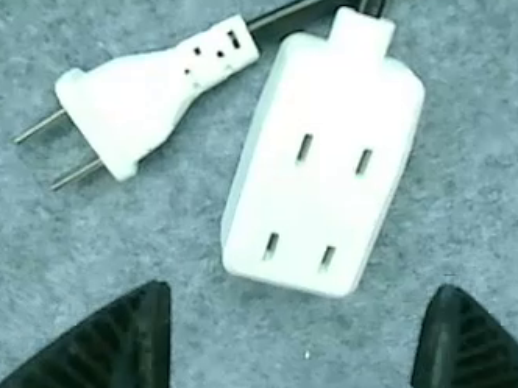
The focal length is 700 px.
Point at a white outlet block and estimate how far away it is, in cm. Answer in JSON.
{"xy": [323, 162], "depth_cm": 14.4}
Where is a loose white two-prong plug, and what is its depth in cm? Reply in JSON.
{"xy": [125, 103], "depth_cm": 15.2}
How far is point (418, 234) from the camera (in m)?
0.173
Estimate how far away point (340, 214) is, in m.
0.148
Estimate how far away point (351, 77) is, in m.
0.140
